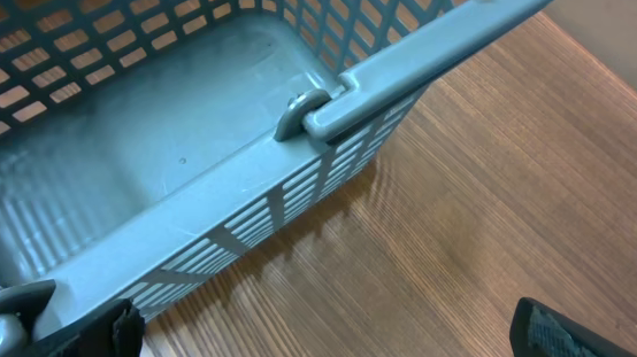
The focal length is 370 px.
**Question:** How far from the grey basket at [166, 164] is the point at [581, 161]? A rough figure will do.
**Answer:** 46cm

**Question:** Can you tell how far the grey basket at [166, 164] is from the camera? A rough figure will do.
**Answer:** 38cm

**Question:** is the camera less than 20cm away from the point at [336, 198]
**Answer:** nope

